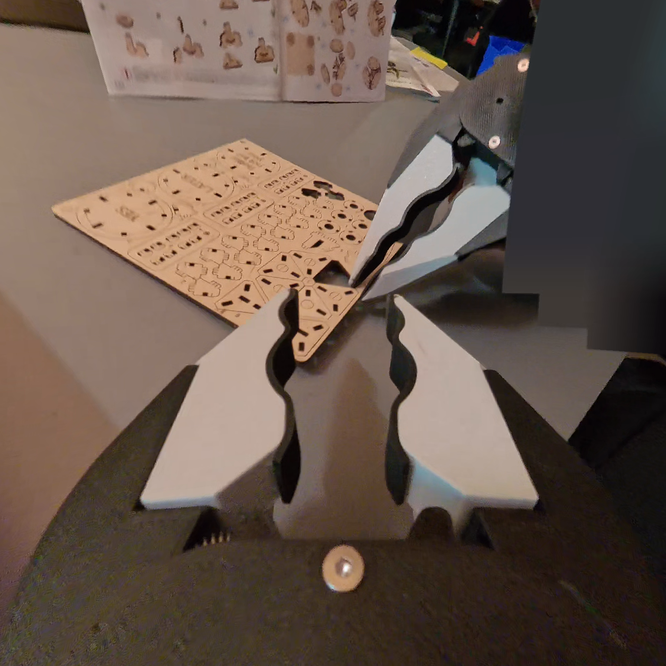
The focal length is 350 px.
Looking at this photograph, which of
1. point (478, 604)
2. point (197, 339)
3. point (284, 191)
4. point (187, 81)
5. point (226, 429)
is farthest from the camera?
point (187, 81)

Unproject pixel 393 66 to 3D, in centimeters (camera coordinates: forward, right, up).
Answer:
(59.8, 10.6, 46.3)

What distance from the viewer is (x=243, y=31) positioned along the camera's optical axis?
35.7cm

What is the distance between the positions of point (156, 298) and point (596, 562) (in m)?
0.216

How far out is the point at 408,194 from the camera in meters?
0.208

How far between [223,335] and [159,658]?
16.9 cm

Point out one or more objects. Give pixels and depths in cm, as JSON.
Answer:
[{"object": "printed leaflet", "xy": [239, 4], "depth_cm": 34.5}]

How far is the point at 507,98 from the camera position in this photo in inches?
7.21

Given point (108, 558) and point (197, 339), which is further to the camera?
point (197, 339)

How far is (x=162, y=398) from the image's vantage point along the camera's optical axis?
8.6 centimetres

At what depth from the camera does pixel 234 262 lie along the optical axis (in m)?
0.232

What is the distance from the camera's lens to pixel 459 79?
0.722 metres

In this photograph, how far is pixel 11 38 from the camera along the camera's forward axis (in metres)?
0.333

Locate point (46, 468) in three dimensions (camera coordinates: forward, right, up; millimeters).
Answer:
(145, -114, -54)

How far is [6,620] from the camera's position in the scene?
118 millimetres

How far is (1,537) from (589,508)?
0.597 ft

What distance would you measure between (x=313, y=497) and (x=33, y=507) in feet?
0.351

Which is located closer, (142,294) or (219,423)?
(219,423)
